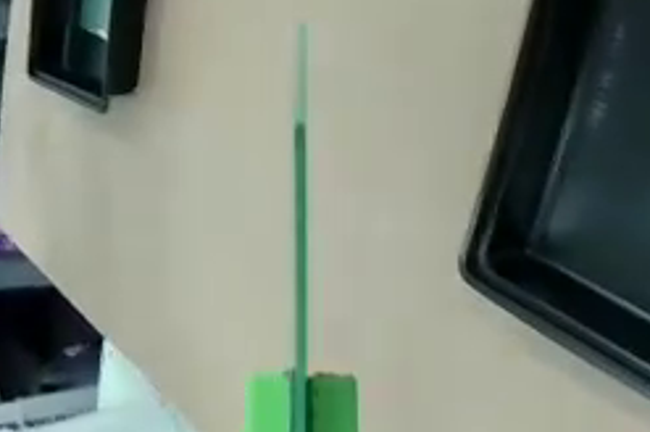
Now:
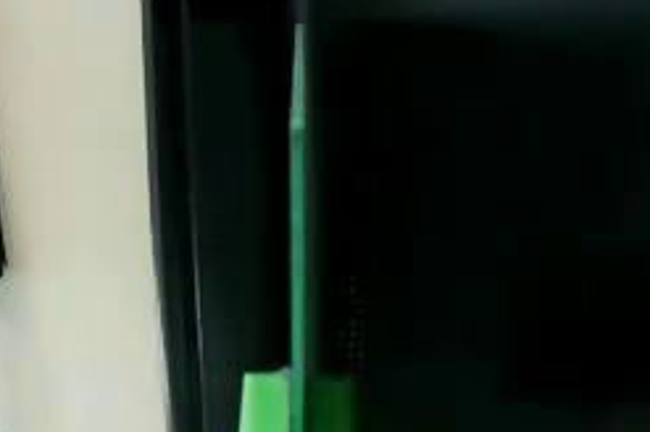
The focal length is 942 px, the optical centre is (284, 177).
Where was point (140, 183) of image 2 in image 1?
[381, 12]
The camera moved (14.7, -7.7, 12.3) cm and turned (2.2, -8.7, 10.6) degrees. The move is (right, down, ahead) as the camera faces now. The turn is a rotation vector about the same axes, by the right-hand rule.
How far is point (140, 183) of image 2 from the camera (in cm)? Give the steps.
Match in image 1: (381, 12)
Lens distortion: small
With the camera's turn undone = (381, 12) rotated by (-2.2, 8.7, -10.6) degrees = (497, 17)
Shift in x = 497 - 140 = 357 px
Pixels from centre = 497 - 284 = 213 px
Depth = (focal length * move right - pixels from centre * move ahead) / shift = (942 * 14.7 - 213 * 12.3) / 357 = (13847.4 - 2619.9) / 357 = 11227.5 / 357 = 31.4 cm
